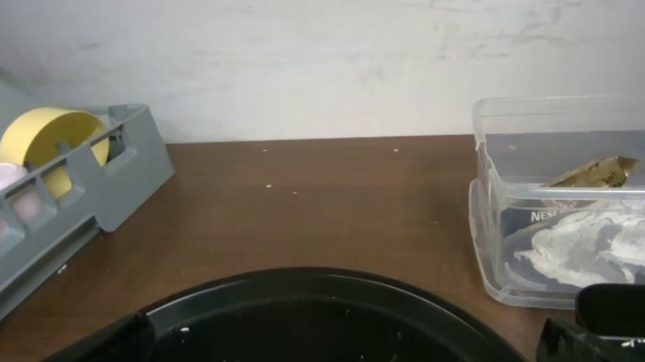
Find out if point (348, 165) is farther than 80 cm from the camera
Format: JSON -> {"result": false}
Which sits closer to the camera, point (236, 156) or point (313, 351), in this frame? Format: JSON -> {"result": "point (313, 351)"}
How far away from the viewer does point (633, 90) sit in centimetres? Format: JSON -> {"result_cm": 51.4}
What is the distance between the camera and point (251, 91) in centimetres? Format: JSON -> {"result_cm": 63.4}
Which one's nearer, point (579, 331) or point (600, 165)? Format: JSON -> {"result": "point (579, 331)"}
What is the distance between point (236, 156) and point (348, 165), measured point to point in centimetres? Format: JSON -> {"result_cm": 18.3}
